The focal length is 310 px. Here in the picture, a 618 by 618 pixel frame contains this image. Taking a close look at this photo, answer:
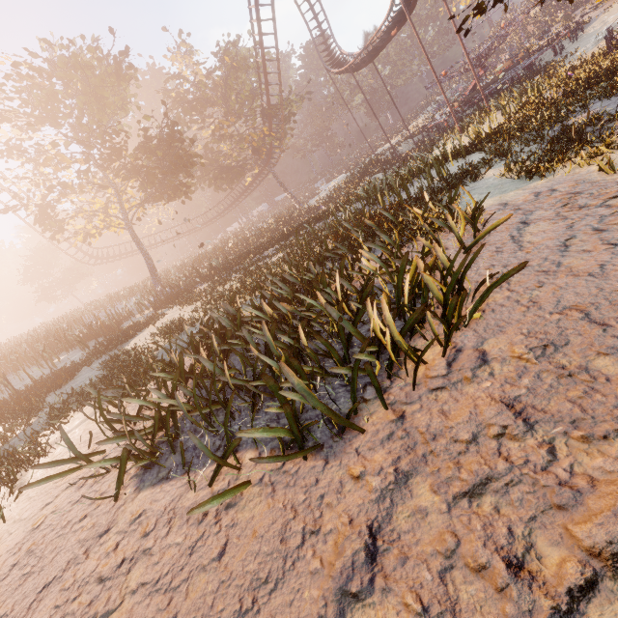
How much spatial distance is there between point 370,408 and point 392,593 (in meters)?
1.32

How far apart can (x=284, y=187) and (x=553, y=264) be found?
39.4 metres

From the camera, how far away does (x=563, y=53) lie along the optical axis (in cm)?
2372

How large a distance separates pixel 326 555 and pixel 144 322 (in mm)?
14597

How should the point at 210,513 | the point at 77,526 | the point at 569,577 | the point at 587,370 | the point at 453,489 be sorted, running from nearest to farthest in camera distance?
the point at 569,577
the point at 453,489
the point at 587,370
the point at 210,513
the point at 77,526

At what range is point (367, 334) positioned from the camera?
396 cm

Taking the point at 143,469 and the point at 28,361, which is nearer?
the point at 143,469

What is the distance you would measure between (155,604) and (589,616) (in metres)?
2.43

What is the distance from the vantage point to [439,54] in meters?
70.8

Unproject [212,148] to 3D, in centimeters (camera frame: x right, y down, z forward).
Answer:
(-1059, -1772, 3406)

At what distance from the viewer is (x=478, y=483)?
1.76 meters

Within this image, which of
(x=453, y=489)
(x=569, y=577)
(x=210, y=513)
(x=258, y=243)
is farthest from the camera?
(x=258, y=243)

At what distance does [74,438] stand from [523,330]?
7.39 meters

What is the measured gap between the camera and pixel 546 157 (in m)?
7.11

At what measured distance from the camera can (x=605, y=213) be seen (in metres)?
3.94

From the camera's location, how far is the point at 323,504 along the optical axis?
6.98ft

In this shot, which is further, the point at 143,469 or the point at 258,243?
the point at 258,243

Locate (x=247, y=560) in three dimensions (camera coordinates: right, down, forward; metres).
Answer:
(-0.41, 1.66, 2.04)

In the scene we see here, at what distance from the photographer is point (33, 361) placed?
1570cm

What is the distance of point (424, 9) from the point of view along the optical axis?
65.8m

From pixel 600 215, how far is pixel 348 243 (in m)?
5.62

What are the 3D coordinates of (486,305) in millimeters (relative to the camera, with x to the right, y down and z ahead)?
(1841, -35, 3211)

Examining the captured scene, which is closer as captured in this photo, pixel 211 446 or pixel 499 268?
pixel 211 446
